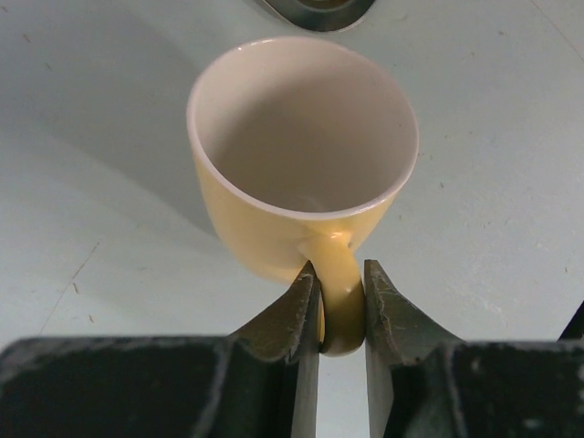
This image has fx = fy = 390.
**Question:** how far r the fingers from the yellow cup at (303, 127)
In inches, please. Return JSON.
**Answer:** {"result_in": 2.8}

